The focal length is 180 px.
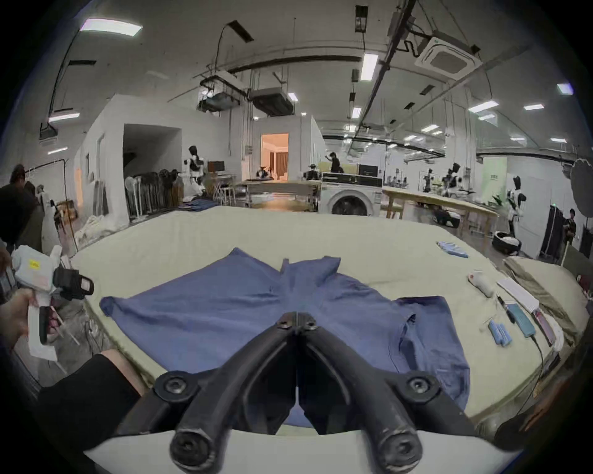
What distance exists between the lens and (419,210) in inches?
197.58

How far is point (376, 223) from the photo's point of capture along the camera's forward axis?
964 mm

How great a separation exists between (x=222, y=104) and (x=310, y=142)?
3394 millimetres

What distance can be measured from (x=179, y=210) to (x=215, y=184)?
3821mm

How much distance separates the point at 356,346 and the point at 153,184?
5.42m

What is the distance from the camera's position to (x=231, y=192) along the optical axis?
451.4 centimetres

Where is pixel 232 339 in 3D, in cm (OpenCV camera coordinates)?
(-10.5, 16.8, 24.3)

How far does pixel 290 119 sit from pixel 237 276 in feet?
22.20

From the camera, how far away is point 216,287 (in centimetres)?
36.5

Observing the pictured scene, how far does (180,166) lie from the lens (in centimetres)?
404.2

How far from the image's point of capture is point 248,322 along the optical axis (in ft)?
0.93

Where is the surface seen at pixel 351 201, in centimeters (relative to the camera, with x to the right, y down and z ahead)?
(51.7, -34.2, 158.7)

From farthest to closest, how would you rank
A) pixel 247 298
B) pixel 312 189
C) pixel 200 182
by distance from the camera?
pixel 200 182, pixel 312 189, pixel 247 298

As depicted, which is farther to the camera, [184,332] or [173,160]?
[173,160]

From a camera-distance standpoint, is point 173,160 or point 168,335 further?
point 173,160

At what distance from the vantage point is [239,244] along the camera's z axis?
61.1cm

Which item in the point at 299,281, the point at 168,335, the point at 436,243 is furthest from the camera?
the point at 436,243

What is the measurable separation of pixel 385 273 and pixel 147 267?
713mm

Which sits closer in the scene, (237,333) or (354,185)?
(237,333)

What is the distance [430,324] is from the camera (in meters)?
0.26

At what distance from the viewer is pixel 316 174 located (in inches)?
113.01

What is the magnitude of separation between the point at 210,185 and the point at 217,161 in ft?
4.55

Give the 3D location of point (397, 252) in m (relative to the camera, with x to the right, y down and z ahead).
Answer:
(0.378, 0.057, 0.584)
